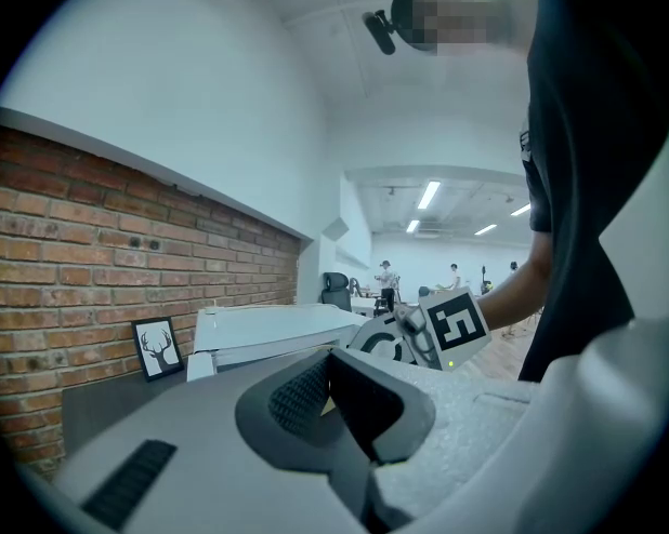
Of the spot at pixel <251, 344> and the spot at pixel <421, 184>, the one nearer the lens is the spot at pixel <251, 344>.
The segment joining the spot at pixel <384, 124> and the spot at pixel <324, 257> has a length of 152 centimetres.
Along the camera's viewing axis, the spot at pixel <384, 124> is 133 centimetres out.
The camera sees the spot at pixel <324, 257> at a depth of 144 centimetres.
The camera is separated from the spot at pixel <319, 257> by 136 centimetres.
